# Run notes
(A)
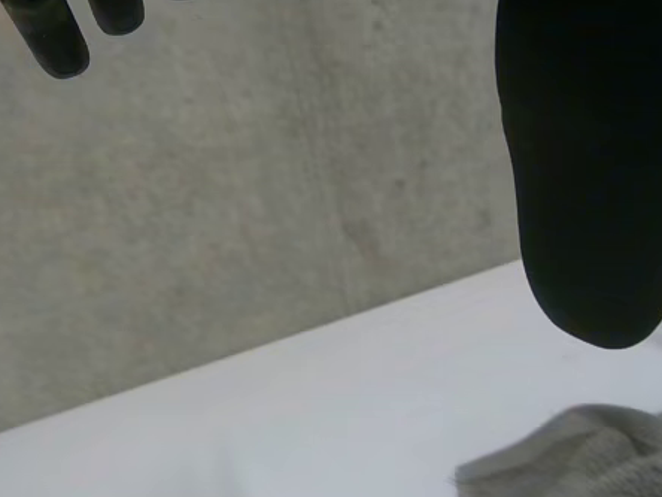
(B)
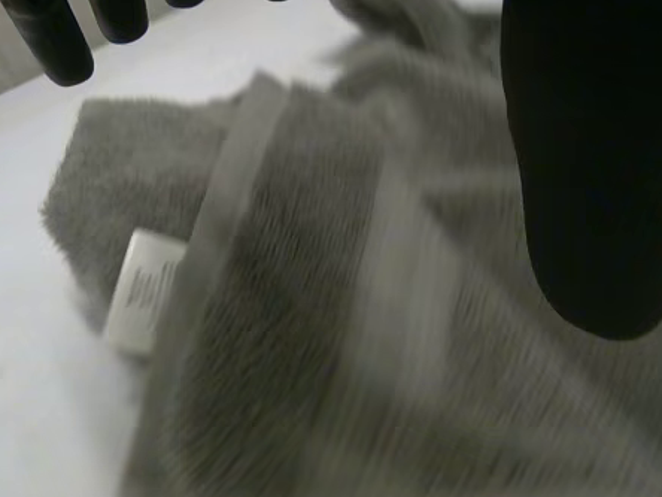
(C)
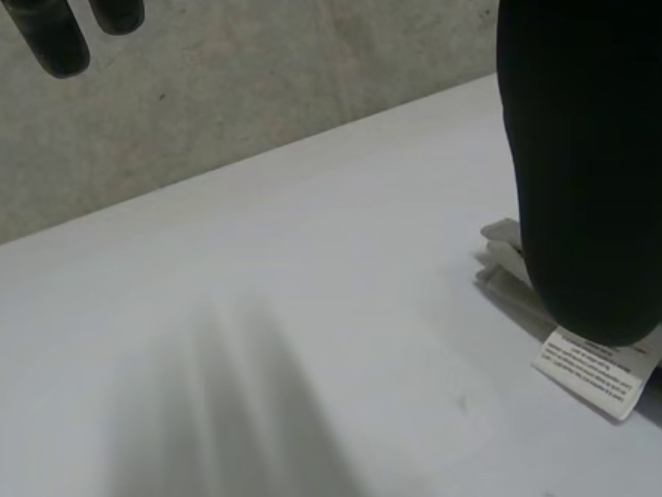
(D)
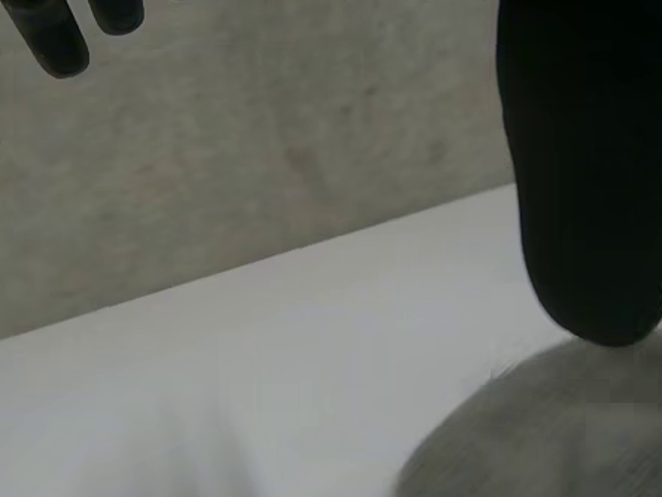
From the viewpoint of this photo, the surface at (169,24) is 61.7 cm away.
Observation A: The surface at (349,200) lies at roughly 75.1 cm from the camera.
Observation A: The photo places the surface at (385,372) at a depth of 62.2 cm.
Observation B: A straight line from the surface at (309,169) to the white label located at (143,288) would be 8.2 cm long.
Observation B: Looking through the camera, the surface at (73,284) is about 30.4 cm away.
